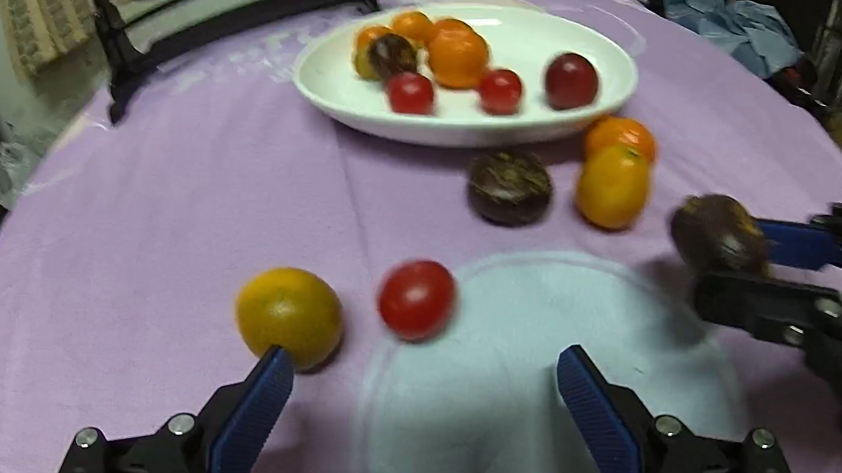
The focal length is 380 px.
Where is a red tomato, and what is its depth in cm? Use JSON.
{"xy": [415, 301], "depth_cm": 13.0}
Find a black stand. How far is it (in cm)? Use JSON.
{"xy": [131, 67], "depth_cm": 34.0}
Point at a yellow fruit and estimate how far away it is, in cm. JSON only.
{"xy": [290, 309], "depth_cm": 11.8}
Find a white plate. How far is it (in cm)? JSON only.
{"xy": [523, 39], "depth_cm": 30.7}
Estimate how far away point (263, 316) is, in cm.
11.7
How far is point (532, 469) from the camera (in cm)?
10.7
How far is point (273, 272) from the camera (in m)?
0.130
